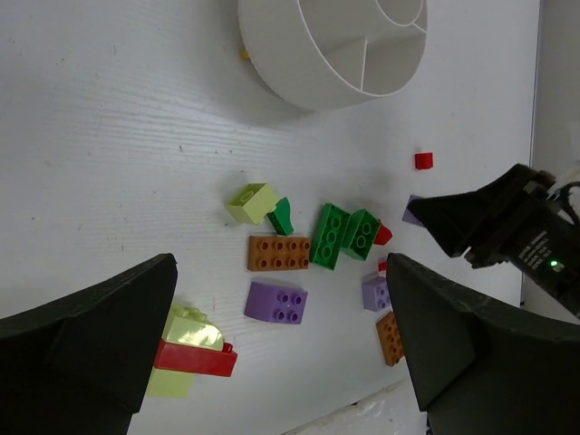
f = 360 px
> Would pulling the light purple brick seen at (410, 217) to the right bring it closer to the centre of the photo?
no
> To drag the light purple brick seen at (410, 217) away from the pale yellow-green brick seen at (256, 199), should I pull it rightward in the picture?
yes
